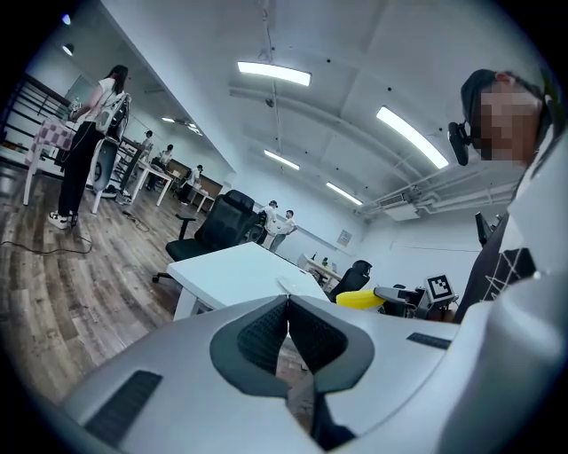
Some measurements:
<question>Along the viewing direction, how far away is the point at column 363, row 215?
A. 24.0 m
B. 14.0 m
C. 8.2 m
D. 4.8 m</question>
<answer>D.</answer>
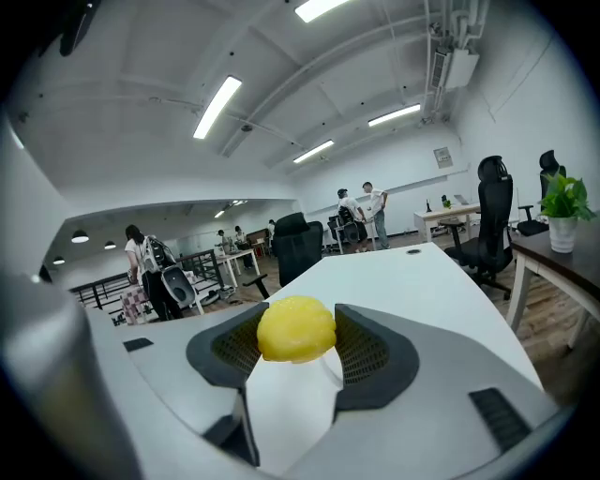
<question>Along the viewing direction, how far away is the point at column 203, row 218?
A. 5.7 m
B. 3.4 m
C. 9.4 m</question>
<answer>A.</answer>
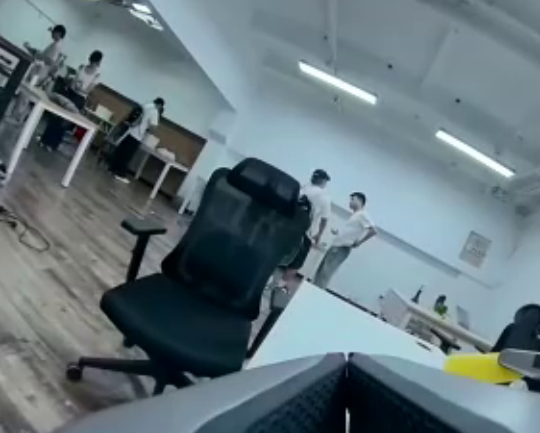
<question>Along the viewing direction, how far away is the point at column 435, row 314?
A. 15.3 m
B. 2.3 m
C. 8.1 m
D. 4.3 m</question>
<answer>B.</answer>
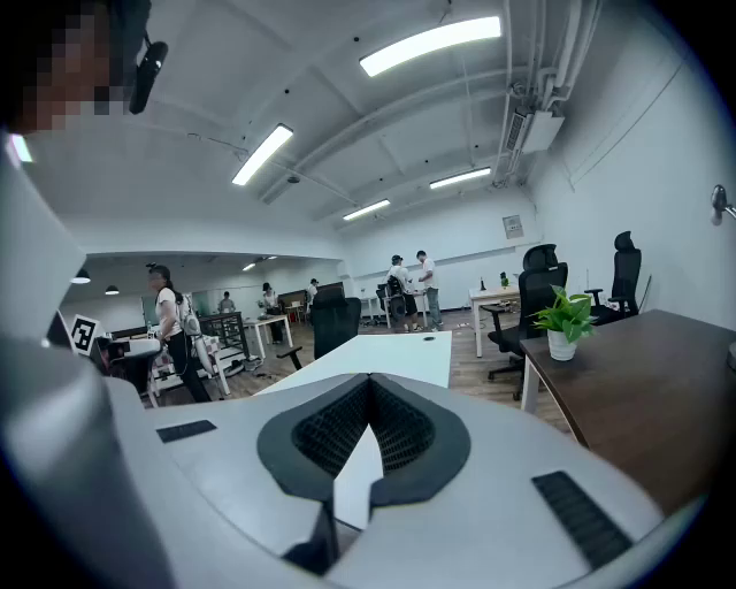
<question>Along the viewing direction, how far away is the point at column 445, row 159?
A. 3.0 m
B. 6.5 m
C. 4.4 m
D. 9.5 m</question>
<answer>A.</answer>
